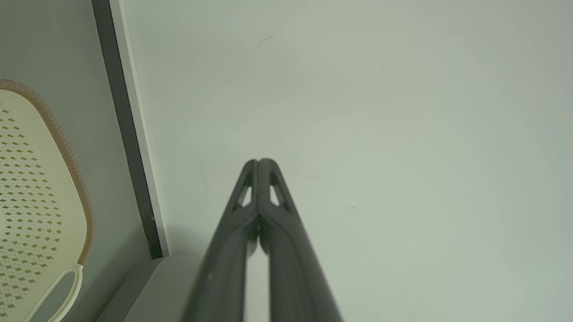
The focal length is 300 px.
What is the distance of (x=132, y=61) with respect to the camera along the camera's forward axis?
22.75 inches

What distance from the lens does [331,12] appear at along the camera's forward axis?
20.35 inches

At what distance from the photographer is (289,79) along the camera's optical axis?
0.582 metres

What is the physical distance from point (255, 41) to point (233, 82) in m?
0.095

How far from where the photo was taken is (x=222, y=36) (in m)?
0.552

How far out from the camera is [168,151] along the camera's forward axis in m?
0.702

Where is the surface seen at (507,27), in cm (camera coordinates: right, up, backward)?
(35.0, 21.2, -48.3)

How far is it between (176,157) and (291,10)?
42.7 centimetres

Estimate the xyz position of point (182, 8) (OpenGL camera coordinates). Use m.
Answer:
(-0.194, 0.286, -0.524)

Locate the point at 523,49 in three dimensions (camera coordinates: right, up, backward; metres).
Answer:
(0.384, 0.182, -0.497)

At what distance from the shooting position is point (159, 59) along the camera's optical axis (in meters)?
0.578

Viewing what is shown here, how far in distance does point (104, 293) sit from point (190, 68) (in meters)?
0.549

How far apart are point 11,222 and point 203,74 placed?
16.46 inches

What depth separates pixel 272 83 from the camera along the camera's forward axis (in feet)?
1.933

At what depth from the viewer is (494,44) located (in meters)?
0.499

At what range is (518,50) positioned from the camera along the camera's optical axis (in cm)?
50.0

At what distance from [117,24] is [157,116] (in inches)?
8.04

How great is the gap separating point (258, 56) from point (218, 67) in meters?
0.086
